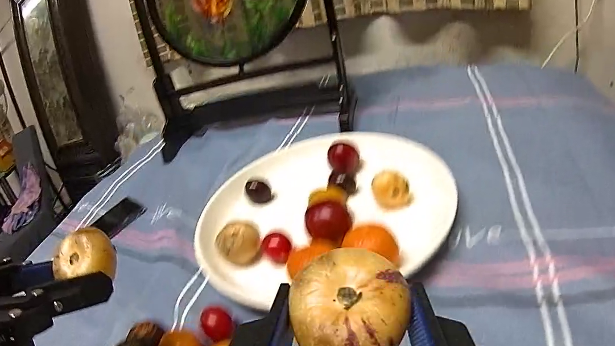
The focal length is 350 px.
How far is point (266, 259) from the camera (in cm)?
31.6
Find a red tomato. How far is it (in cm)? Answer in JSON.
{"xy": [277, 244], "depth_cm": 29.8}
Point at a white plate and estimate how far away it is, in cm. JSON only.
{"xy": [296, 170], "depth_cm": 42.0}
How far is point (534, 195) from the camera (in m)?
0.313
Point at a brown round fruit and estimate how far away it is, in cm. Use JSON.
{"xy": [350, 301], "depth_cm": 9.8}
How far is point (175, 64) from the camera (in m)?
1.263
